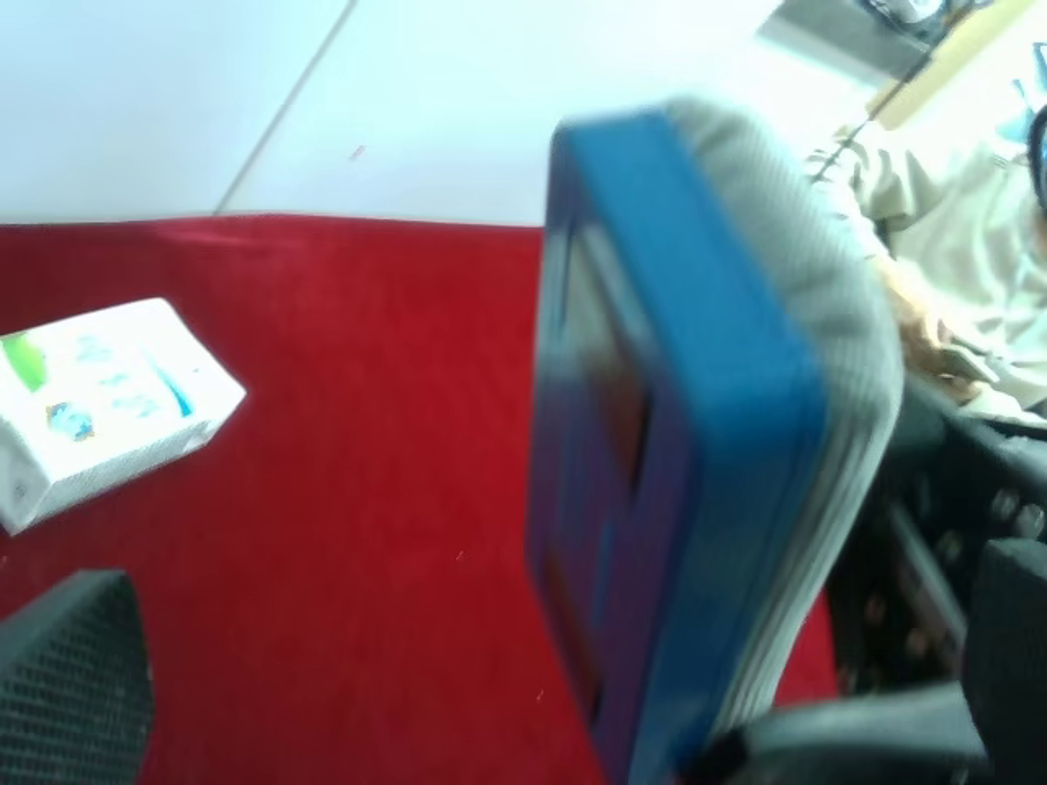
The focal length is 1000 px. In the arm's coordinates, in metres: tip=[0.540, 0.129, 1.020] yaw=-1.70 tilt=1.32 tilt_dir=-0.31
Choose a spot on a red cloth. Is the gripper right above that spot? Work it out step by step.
Red cloth: at (324, 563)
Spot straight below the gripper: (559, 626)
Gap right in the picture ≈ 0.082 m (measured in the arm's xy plane; from this camera angle, the point appears left of the landing spot)
Gap up in the picture ≈ 0.245 m
Picture right, in the arm's axes = (cos(yaw), sin(yaw)) = (cos(-1.70), sin(-1.70)) = (-0.129, -0.992)
Picture up, in the arm's axes = (-sin(yaw), cos(yaw)) = (0.992, -0.129)
Move = gap right * picture right + gap up * picture up = 0.082 * (-0.129, -0.992) + 0.245 * (0.992, -0.129) = (0.232, -0.113) m
New position = tip + move = (0.540, 0.129) + (0.232, -0.113) = (0.772, 0.016) m
Distance to move = sqrt(0.232^2 + (-0.113)^2) = 0.258 m
Lined up (within 0.02 m)? 0.258 >= 0.02, so no
